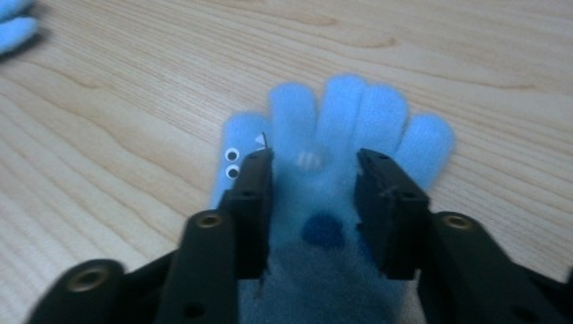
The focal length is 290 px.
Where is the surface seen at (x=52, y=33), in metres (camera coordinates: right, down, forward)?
(-0.133, -0.073, 0.165)

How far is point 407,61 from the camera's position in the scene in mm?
144

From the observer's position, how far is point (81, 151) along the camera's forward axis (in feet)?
0.423

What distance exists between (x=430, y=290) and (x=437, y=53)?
0.404 ft

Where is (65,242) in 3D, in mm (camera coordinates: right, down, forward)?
(-84, 31, 111)

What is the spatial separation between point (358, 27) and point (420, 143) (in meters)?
0.078

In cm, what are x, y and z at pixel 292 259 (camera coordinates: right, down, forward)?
(0.2, 2.8, 8.3)

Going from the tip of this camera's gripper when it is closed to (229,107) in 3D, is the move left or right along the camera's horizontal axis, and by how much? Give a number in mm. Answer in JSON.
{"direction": "left", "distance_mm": 35}

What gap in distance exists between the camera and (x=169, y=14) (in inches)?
6.61

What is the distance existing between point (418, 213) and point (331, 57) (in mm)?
102

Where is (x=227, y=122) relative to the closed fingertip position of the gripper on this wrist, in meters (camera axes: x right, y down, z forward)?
(-0.034, -0.024, 0.016)

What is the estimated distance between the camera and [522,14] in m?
0.155

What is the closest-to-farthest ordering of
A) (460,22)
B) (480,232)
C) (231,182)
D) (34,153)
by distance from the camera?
1. (480,232)
2. (231,182)
3. (34,153)
4. (460,22)

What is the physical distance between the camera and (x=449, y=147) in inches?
4.54

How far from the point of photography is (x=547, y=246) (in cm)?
10.2

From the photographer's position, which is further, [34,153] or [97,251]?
[34,153]

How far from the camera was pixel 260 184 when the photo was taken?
3.03 inches

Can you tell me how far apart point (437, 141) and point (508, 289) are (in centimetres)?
7.4

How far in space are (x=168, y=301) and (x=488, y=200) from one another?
0.377 ft

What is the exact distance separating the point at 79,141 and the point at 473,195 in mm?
168

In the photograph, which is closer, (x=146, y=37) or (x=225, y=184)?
(x=225, y=184)

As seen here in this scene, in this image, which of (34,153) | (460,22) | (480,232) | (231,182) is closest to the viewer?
(480,232)

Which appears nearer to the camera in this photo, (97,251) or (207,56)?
(97,251)

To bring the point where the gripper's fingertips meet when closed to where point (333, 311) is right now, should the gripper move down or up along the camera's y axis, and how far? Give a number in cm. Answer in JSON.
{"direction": "down", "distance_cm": 3.3}

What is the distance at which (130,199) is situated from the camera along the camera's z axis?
11.8 cm

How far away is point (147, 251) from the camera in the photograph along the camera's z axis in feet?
0.355

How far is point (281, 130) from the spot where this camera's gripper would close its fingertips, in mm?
23
